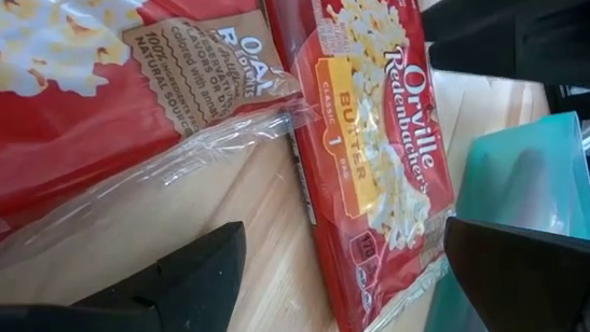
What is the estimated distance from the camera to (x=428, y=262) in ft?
0.577

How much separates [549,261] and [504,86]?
1.189ft

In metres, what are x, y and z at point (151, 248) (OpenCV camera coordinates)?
(-0.038, 0.022, 0.094)

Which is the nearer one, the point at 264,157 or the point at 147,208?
the point at 147,208

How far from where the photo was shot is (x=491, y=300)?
81 mm

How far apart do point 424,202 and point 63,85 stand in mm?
157

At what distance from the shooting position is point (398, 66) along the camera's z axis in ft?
0.546

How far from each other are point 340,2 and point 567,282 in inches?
4.95

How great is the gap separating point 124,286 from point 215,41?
2.30 inches

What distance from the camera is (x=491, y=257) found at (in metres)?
0.080

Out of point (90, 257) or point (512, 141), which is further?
point (512, 141)

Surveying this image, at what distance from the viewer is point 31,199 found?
0.213 ft

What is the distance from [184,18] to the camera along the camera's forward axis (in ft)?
0.269

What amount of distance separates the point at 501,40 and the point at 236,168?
0.129m

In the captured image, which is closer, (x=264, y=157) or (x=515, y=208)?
(x=264, y=157)

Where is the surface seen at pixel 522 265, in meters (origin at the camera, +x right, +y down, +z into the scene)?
(0.048, 0.021, 0.069)

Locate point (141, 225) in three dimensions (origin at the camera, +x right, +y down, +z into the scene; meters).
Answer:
(-0.040, 0.016, 0.092)

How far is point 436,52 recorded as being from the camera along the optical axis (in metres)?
0.175

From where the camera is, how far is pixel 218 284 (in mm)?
85

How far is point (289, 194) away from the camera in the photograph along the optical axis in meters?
0.133

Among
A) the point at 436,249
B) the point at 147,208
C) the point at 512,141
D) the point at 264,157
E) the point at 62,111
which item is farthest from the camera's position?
the point at 512,141

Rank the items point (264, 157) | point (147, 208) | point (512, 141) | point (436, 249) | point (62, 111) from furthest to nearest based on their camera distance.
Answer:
point (512, 141) > point (436, 249) > point (264, 157) > point (147, 208) > point (62, 111)

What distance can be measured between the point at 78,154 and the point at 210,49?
0.038 meters
